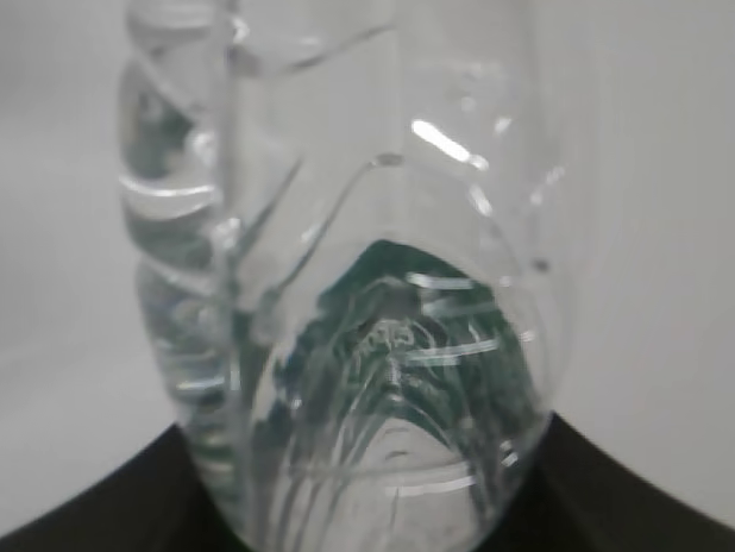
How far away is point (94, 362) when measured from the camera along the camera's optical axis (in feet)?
0.861

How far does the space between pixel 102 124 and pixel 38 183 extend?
4.0 centimetres

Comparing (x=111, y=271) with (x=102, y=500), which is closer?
(x=102, y=500)

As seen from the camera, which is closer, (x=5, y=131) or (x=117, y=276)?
(x=5, y=131)

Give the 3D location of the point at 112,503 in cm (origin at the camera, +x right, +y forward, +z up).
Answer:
(-3.0, 7.1, -2.7)

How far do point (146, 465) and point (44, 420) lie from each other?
19.3 centimetres

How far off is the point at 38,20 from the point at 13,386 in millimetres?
135

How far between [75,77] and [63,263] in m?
0.073

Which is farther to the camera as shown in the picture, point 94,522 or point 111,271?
point 111,271

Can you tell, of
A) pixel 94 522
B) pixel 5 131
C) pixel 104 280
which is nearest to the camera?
pixel 94 522

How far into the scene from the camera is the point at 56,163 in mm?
226

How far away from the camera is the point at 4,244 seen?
21.1cm

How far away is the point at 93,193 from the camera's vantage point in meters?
0.246

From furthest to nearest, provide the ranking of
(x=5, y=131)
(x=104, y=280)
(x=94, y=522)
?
(x=104, y=280), (x=5, y=131), (x=94, y=522)

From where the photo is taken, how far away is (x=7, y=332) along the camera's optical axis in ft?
0.715

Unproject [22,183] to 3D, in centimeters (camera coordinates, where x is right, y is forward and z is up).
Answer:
(-12.6, 21.4, 3.4)

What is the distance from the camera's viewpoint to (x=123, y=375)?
0.282 m

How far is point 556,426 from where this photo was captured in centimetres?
8.8

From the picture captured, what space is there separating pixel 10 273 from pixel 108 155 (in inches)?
2.56

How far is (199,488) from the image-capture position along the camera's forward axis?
76mm

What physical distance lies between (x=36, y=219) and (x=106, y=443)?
115 mm

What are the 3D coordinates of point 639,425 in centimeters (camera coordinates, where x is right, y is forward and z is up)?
(15.3, 33.5, -8.4)

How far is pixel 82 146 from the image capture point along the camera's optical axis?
237mm
